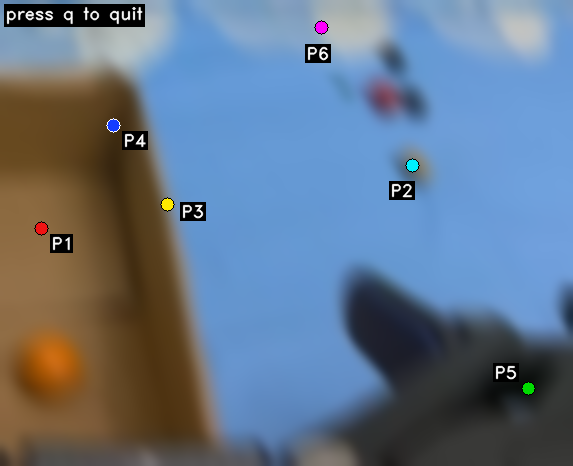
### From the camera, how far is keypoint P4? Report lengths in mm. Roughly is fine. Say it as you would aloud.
four hundred forty-eight millimetres

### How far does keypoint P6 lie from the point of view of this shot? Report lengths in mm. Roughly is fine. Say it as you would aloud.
seven hundred thirty-nine millimetres

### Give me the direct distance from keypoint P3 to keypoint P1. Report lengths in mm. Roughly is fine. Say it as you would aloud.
one hundred forty-five millimetres

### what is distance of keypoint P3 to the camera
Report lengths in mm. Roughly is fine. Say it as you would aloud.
three hundred forty-nine millimetres

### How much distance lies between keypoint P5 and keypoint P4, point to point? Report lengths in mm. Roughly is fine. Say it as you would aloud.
four hundred six millimetres

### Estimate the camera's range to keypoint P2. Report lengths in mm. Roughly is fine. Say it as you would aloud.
six hundred millimetres

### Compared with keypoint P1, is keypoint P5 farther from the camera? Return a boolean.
false

